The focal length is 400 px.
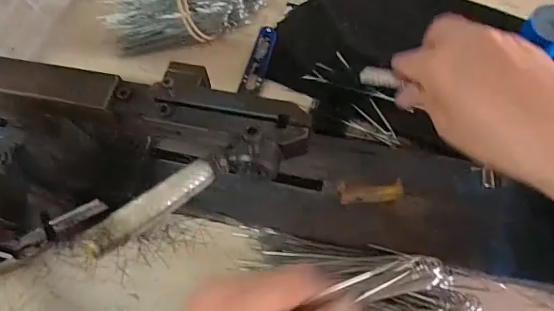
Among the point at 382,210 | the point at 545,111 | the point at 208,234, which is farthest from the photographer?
the point at 208,234

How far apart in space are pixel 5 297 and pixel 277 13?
428 millimetres

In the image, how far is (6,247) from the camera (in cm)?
31.9

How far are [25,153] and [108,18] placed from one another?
0.643ft

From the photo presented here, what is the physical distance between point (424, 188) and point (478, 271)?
8.4cm

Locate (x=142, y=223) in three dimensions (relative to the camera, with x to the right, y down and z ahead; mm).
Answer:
(-76, 39, 226)

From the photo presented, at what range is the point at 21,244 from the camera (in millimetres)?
333

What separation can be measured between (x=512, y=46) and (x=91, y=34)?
1.533 feet

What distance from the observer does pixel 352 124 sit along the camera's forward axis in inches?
17.31

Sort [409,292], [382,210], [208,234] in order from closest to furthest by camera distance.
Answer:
[409,292], [382,210], [208,234]

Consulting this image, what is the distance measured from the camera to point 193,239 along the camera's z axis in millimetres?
409

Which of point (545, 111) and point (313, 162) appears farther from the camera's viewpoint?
point (313, 162)

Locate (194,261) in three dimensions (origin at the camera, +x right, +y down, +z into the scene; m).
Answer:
(-0.082, 0.106, 0.399)

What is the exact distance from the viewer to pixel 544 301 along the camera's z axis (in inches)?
14.34

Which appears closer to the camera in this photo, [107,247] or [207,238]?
[107,247]

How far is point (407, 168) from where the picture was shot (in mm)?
377

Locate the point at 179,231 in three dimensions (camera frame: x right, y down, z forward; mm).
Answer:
(-100, 78, 412)

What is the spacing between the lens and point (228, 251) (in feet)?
1.31

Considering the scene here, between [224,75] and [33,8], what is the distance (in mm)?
230

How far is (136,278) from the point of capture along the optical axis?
39.6 cm

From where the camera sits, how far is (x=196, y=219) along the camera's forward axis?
1.370 ft

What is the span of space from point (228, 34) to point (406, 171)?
0.893 ft

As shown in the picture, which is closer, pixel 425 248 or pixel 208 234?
pixel 425 248
